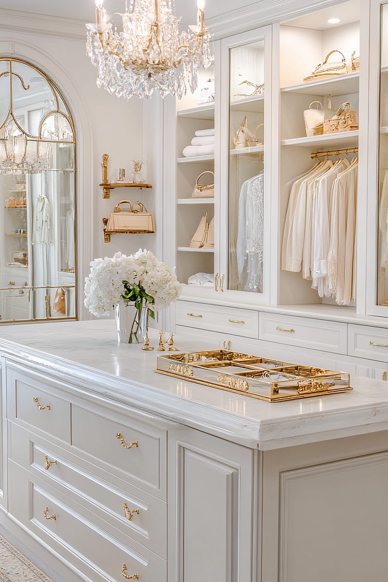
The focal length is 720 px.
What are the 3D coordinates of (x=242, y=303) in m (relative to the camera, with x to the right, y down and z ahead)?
(0.32, 0.08, 4.74)

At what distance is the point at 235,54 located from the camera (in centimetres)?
483

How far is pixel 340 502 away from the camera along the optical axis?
6.67 feet

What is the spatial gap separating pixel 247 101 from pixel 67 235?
1.62 metres

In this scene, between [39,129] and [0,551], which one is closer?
[0,551]

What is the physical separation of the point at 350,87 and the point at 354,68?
4.6 inches

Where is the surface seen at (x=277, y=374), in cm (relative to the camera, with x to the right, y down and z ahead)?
(27, 27, 230)

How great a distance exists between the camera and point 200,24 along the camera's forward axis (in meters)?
2.72

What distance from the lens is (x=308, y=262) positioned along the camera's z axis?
4421mm

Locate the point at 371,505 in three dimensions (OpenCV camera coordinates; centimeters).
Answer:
(52, 62, 209)

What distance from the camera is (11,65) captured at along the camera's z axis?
493 cm

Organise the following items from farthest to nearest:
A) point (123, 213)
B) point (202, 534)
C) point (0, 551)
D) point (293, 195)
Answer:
point (123, 213) → point (293, 195) → point (0, 551) → point (202, 534)

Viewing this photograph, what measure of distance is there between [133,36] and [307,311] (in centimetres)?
210

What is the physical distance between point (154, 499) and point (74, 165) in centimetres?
344

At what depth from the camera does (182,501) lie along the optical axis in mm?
2158

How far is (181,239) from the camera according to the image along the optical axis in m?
5.40

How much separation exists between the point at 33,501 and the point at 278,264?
217 cm

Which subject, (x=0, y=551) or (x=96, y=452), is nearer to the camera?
(x=96, y=452)

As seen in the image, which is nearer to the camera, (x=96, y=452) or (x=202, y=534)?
(x=202, y=534)

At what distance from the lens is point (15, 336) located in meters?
3.37

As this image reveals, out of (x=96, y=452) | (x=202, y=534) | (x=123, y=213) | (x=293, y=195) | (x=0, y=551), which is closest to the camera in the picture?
(x=202, y=534)

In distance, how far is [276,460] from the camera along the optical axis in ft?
6.25

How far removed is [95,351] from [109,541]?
2.51ft
